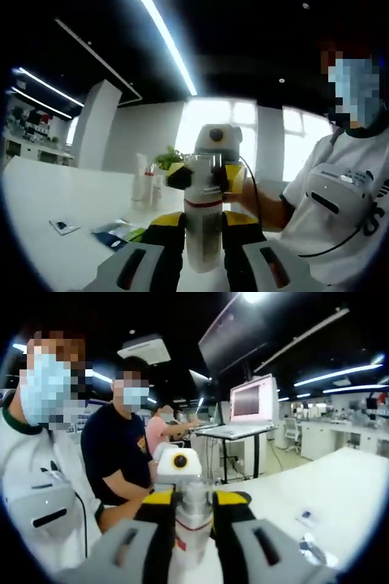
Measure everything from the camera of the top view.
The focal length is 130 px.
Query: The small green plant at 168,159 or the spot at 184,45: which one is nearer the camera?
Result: The small green plant at 168,159 is the nearer one.
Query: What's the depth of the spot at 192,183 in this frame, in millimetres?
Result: The camera is 98 millimetres from the spot at 192,183.
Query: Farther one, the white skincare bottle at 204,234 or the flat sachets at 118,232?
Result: Looks like the flat sachets.
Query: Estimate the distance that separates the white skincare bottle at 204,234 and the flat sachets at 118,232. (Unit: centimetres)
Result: It's about 21.7 centimetres.
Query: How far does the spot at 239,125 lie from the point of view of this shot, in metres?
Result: Maybe 2.715 metres.
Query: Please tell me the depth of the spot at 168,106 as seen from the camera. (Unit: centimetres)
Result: Its depth is about 297.9 centimetres.
